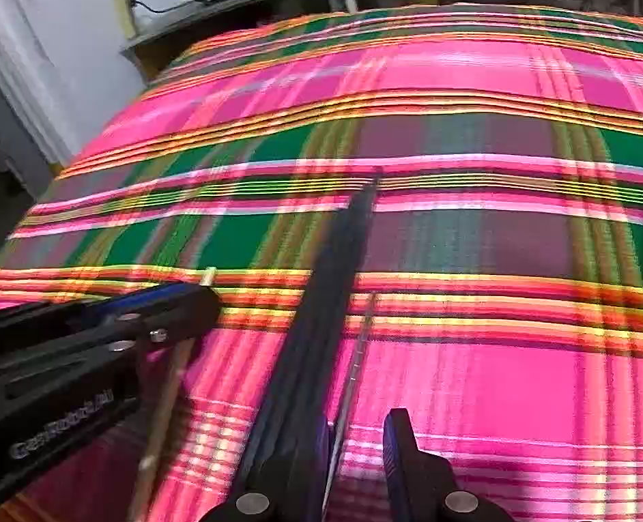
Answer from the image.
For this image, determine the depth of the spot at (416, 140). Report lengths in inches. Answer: 8.4 inches
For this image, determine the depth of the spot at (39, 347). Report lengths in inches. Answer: 3.9 inches
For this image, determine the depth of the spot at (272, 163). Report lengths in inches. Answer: 9.3 inches
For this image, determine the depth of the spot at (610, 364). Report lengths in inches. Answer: 4.3 inches
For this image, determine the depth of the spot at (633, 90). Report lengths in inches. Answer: 8.3 inches
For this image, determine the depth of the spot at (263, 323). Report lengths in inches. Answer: 6.5 inches
